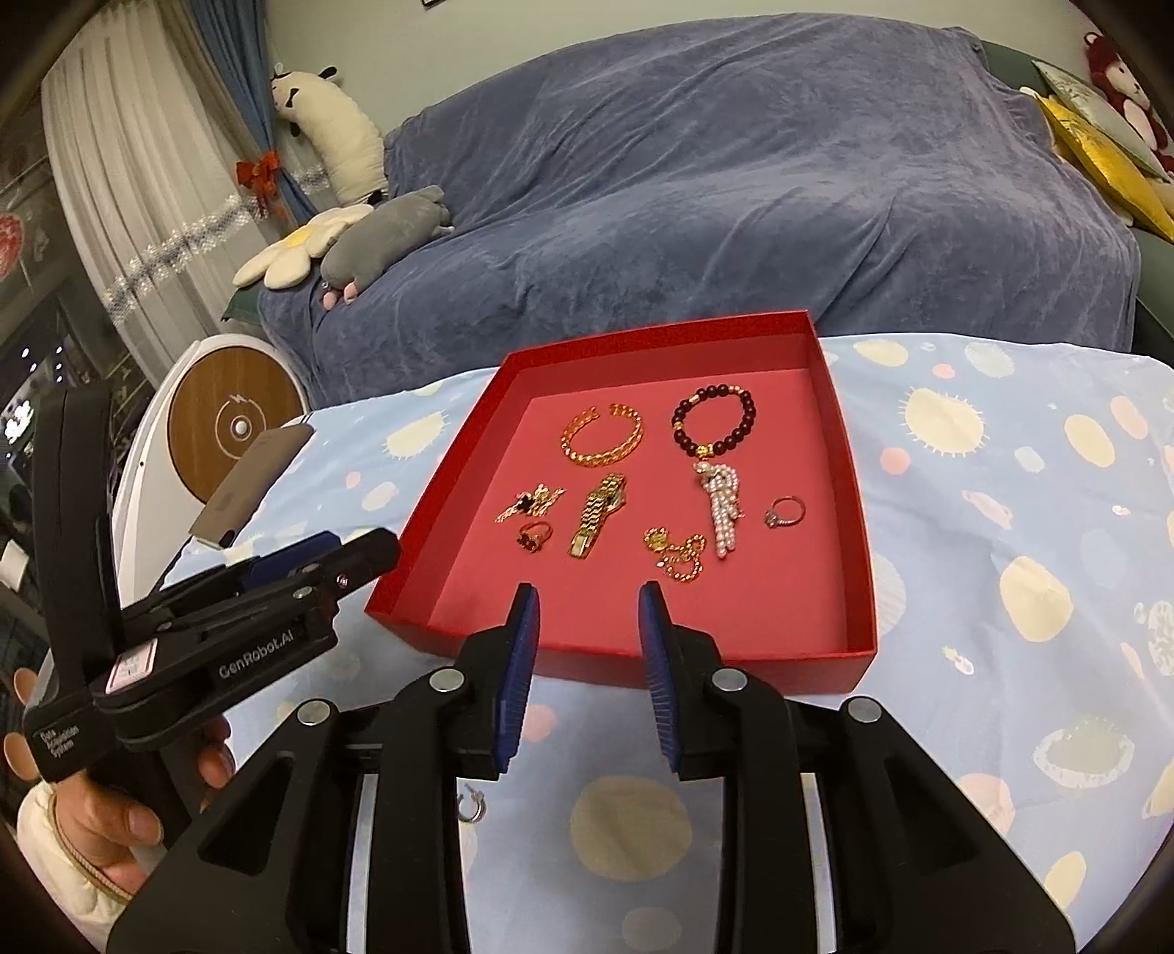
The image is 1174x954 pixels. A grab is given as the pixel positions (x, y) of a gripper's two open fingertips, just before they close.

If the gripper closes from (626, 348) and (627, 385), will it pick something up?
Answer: Yes

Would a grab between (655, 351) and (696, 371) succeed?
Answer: No

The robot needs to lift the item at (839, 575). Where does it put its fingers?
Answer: [[752, 467], [858, 462]]

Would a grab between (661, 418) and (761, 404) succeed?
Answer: Yes

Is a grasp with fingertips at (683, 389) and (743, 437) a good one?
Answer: No

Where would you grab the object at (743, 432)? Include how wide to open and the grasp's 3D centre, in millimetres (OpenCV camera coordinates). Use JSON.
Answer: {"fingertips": [[668, 408], [754, 447]], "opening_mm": 76, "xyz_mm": [82, -34, 296]}

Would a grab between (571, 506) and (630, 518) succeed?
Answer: Yes

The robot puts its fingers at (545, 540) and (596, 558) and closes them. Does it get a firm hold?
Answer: No

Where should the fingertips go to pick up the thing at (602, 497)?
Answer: [[574, 502], [623, 519]]

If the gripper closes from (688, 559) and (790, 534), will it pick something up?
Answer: No

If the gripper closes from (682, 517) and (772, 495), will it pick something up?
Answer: Yes

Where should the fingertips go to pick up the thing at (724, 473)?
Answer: [[692, 510], [761, 494]]

